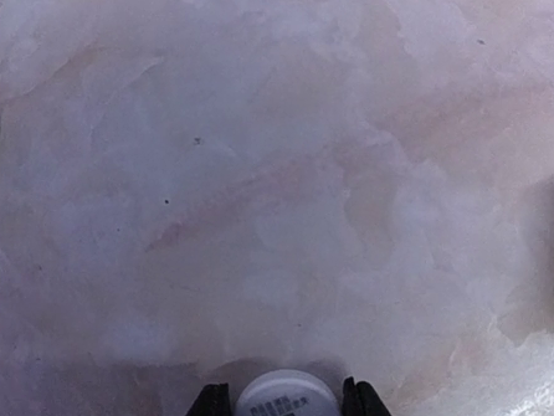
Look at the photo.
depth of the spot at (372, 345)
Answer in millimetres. 102 mm from the camera.
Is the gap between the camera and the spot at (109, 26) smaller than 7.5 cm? no
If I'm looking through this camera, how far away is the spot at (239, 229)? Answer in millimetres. That's 109 mm.
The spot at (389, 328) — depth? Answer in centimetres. Looks like 10.3 cm.
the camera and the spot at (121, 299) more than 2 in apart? yes
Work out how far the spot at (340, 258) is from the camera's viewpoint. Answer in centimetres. The camera is 10.7 cm from the spot at (340, 258).
